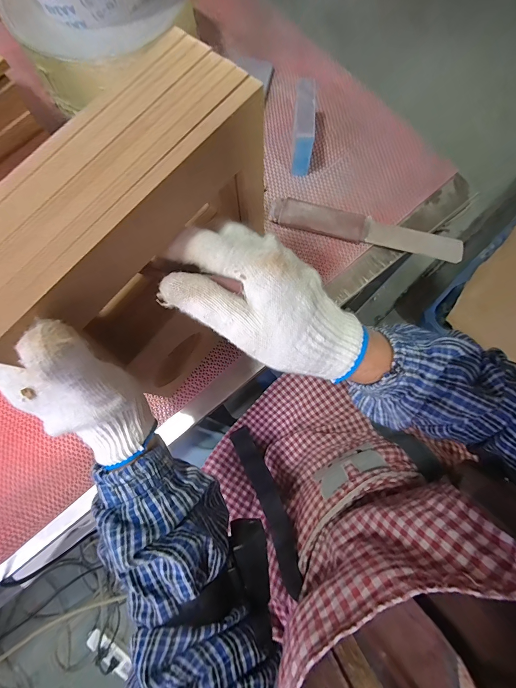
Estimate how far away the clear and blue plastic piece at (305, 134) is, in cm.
45.0
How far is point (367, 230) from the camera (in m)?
0.436
